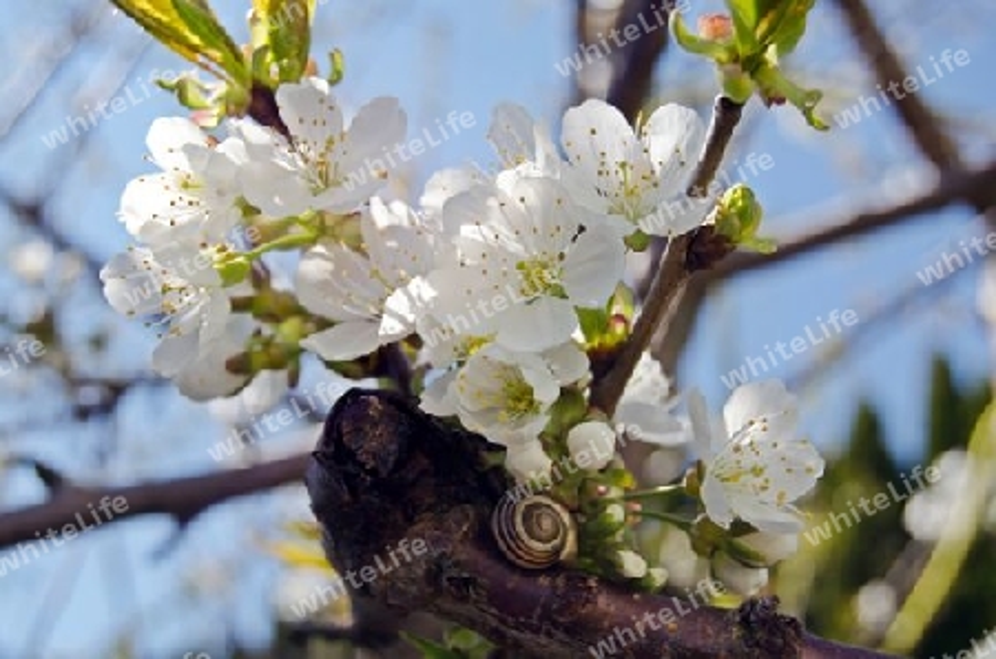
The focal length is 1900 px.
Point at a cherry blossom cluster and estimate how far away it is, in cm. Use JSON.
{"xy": [448, 284], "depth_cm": 31.4}
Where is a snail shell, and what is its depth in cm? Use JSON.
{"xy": [534, 531], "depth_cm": 30.9}
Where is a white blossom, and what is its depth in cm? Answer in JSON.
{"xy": [523, 264], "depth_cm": 33.5}
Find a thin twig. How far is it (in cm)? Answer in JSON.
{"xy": [669, 266], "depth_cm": 31.4}
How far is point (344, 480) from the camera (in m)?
0.312
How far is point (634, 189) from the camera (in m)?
0.331
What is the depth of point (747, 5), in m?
0.299
